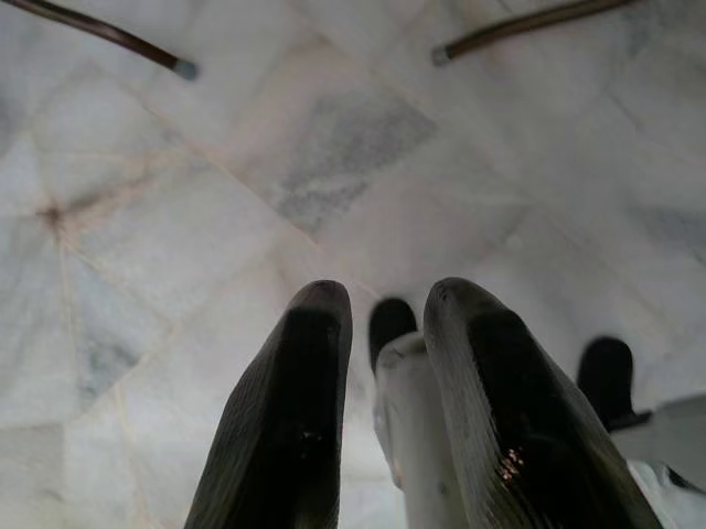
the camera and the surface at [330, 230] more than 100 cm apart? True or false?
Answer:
false
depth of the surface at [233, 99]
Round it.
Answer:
approx. 66 cm
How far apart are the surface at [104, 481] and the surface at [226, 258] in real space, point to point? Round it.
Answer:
approx. 36 cm
